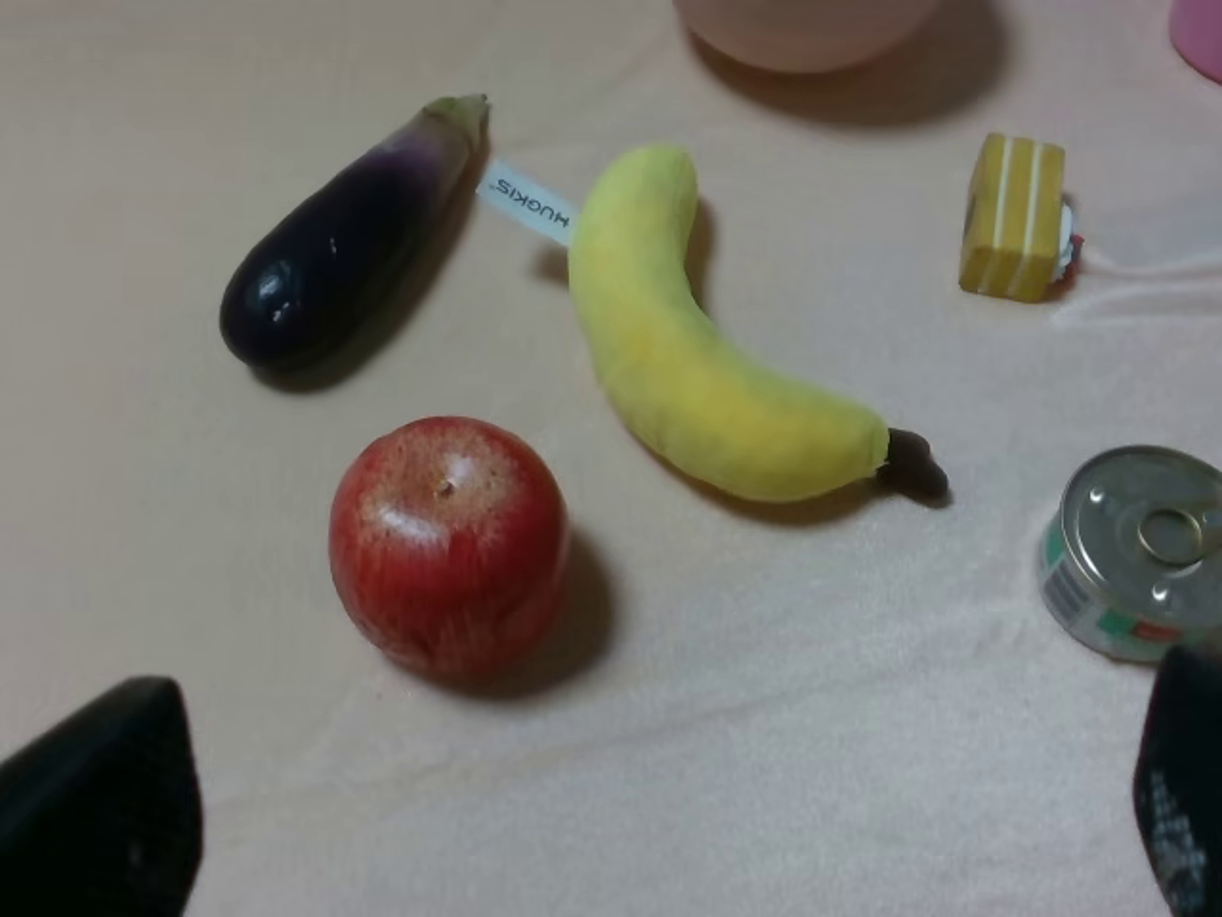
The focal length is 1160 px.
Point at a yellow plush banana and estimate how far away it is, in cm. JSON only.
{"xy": [688, 375], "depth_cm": 38.8}
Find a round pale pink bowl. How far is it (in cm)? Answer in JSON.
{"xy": [800, 29], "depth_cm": 48.8}
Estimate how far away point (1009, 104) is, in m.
0.527
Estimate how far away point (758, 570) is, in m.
0.401
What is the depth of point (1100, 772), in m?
0.364
